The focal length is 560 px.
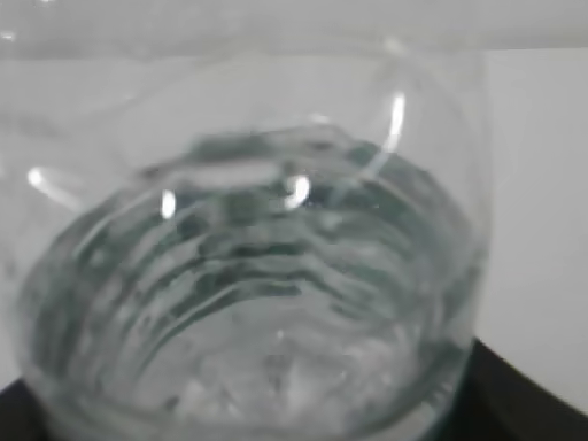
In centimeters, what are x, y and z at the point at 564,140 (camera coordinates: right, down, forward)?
(11.7, -3.5, 25.1)

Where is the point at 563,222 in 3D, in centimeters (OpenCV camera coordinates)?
(9.8, 0.1, 21.2)

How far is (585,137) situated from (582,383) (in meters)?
0.129

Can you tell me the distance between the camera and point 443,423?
97 mm

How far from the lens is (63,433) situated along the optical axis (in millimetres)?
79

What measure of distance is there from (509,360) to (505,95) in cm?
15.9

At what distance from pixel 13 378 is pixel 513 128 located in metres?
0.228

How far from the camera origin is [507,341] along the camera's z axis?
0.175m

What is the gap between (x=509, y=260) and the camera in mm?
200

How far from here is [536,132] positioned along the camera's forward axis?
25.7cm

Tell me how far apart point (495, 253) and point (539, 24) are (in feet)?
0.665

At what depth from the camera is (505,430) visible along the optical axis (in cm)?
7.5

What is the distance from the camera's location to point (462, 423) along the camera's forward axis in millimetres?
89

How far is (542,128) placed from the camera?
0.854ft

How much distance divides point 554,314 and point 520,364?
24mm

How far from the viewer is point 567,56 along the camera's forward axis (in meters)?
0.311

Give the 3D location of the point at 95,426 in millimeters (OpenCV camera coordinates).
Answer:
(-33, 34, 93)
